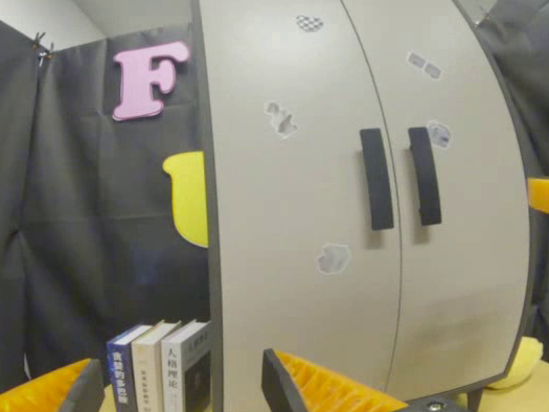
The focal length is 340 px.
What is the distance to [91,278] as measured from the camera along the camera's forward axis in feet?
3.054

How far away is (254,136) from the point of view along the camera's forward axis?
0.487m

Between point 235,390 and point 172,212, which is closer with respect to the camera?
point 235,390

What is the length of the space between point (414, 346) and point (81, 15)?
2.992m

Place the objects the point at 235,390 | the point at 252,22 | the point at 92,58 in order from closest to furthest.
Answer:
the point at 235,390 < the point at 252,22 < the point at 92,58

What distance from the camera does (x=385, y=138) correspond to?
47.9cm

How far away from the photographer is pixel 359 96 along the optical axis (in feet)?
1.603

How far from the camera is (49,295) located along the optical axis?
893mm

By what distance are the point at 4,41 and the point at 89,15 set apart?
1.815 m

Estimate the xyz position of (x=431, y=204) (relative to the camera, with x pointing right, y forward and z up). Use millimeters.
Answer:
(220, 428, 1)

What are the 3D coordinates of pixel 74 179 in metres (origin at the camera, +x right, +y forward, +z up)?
(-0.655, 0.958, 0.100)

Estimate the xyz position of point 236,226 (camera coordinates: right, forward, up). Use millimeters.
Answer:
(-53, 476, -33)

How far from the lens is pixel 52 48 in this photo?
3.587 feet

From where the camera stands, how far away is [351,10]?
50.7 cm

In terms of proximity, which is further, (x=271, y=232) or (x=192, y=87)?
(x=192, y=87)

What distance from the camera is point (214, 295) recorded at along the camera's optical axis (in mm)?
470

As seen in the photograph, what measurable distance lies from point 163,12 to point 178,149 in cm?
219.5

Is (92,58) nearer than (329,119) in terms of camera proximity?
No

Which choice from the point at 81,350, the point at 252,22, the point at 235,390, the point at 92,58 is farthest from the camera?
the point at 92,58

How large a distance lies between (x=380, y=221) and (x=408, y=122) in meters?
0.180

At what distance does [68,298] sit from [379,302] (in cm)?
95.9

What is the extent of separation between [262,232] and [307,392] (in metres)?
0.367

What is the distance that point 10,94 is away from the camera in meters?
0.852
